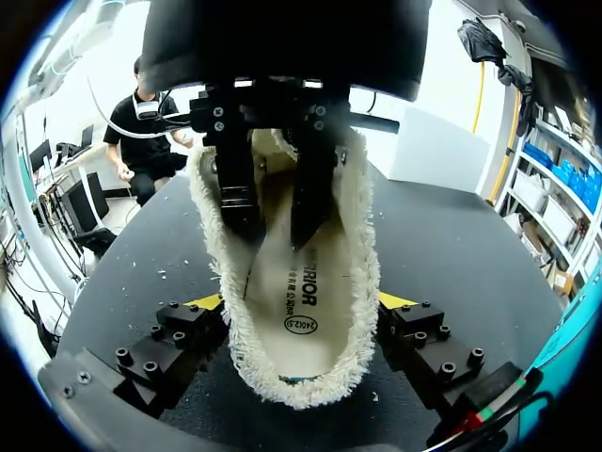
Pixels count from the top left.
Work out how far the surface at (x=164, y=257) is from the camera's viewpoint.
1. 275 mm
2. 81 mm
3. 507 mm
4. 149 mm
4
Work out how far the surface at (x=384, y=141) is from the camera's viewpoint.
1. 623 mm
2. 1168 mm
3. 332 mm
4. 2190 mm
3
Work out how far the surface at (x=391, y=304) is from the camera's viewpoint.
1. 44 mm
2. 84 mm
2
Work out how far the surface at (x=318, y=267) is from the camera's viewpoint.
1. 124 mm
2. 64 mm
1
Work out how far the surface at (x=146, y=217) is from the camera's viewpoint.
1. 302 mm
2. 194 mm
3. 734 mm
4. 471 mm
2
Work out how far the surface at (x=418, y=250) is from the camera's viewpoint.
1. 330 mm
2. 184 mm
2
